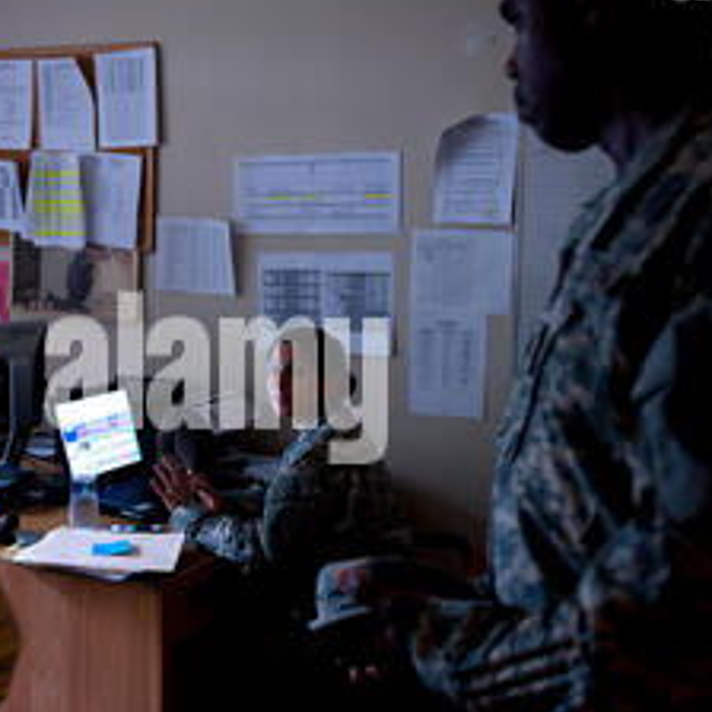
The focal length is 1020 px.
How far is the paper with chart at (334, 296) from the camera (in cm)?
284.8
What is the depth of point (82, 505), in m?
2.445
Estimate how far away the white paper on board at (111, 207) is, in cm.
312.1
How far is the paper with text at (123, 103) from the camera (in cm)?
304.5
